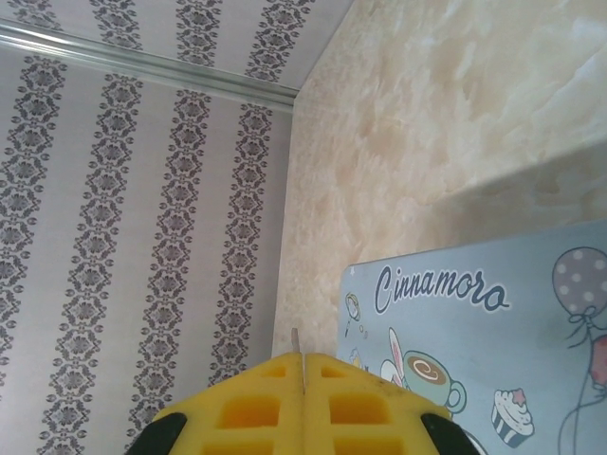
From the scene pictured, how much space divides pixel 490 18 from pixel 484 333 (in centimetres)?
22.2

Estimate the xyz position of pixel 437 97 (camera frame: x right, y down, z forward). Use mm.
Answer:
(104, -104, 288)

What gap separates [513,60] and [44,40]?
80.2 centimetres

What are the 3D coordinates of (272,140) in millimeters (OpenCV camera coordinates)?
(-68, -198, 814)

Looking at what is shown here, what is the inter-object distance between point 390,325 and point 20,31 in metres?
0.846

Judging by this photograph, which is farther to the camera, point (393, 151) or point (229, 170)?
point (229, 170)

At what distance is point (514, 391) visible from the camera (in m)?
0.105

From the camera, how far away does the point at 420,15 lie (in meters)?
0.328

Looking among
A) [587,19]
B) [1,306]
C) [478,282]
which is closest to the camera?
[478,282]

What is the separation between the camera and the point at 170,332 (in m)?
0.703

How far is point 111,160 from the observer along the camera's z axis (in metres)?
0.711

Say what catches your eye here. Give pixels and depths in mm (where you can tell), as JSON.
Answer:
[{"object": "key", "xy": [295, 342]}, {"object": "pale-blue cartoon-printed tin box", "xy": [474, 322], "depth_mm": 123}]

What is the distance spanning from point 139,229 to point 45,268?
0.555 ft

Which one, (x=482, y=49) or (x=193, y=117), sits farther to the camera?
(x=193, y=117)

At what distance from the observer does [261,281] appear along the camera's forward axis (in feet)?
2.514

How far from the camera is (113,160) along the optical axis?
0.712m

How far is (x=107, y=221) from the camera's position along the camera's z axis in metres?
0.695

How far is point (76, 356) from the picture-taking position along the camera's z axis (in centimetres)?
65.2
